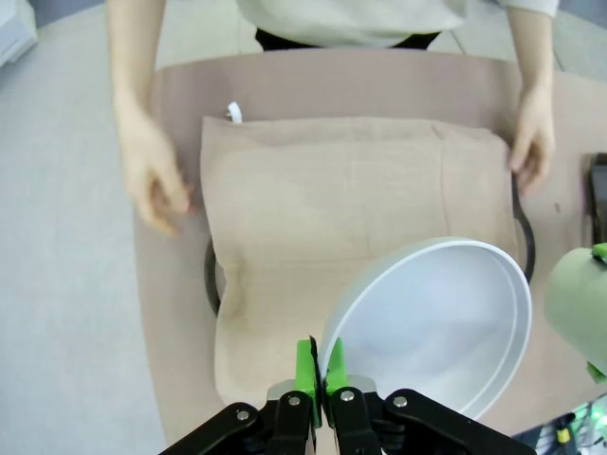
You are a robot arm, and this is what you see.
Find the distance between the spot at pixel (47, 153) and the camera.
About 1.138 metres.
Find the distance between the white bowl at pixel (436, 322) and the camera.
About 0.169 metres.
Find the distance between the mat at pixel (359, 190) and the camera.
About 0.428 metres.
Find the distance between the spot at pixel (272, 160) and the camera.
About 0.418 metres.
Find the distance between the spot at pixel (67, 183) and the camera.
About 1.140 metres.
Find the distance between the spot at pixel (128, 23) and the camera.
About 0.303 metres.
